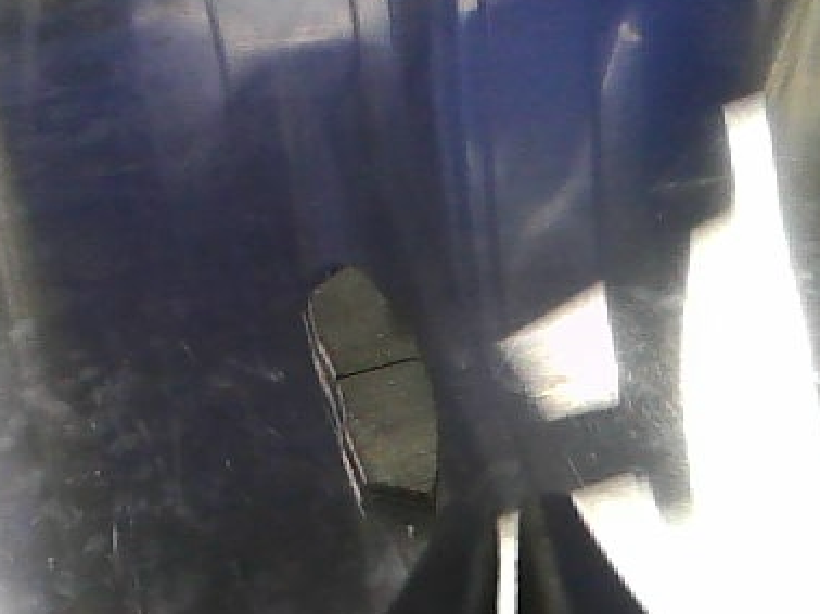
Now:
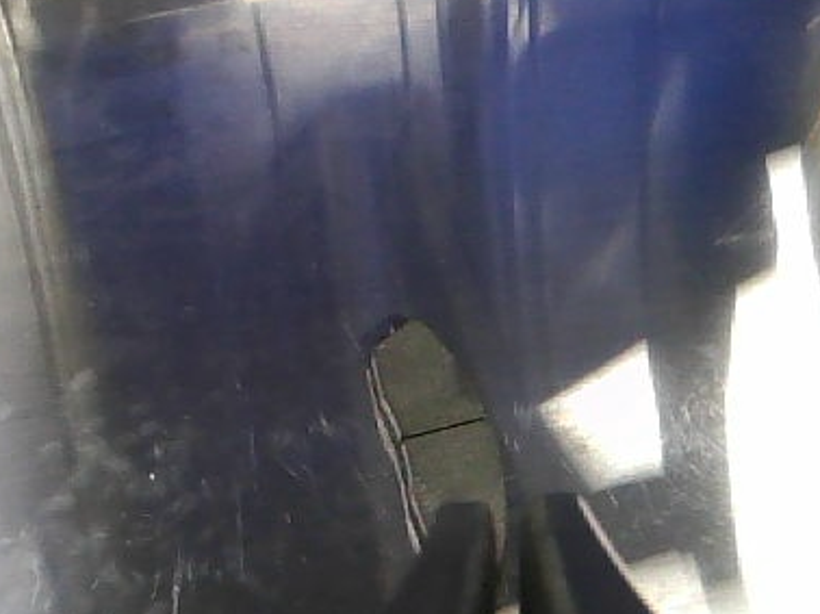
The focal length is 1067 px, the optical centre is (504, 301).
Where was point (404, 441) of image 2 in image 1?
[339, 380]
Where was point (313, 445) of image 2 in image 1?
[252, 387]
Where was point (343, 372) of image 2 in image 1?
[282, 317]
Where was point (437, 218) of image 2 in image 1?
[375, 171]
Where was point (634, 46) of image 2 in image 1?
[572, 6]
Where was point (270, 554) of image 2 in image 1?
[208, 489]
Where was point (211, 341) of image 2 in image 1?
[151, 290]
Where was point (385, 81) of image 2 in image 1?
[333, 40]
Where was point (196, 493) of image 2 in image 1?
[136, 433]
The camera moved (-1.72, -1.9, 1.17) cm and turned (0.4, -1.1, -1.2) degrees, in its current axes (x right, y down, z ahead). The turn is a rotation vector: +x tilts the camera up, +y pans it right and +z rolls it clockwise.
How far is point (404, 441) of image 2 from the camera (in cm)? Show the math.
Same point in image 1: (339, 380)
Lens distortion: small
With the camera's turn undone = (339, 380) rotated by (-0.4, 1.1, 1.2) degrees = (358, 384)
Disparity in y = 384 - 441 = -57 px
Pixels from centre = 384 - 301 = 83 px
Depth = (focal length * move down - pixels from centre * move ahead) / disparity = (1067 * (-1.9) - 83 * 1.17) / (-57) = (-2027.3 - 97.11) / (-57) = -2124.41 / (-57) = 37.3 cm
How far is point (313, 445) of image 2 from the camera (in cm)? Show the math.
Same point in image 1: (252, 387)
Lens distortion: small
With the camera's turn undone = (252, 387) rotated by (-0.4, 1.1, 1.2) degrees = (272, 389)
Disparity in y = 389 - 445 = -56 px
Pixels from centre = 389 - 301 = 88 px
Depth = (focal length * move down - pixels from centre * move ahead) / disparity = (1067 * (-1.9) - 88 * 1.17) / (-56) = (-2027.3 - 102.96) / (-56) = -2130.26 / (-56) = 38.0 cm
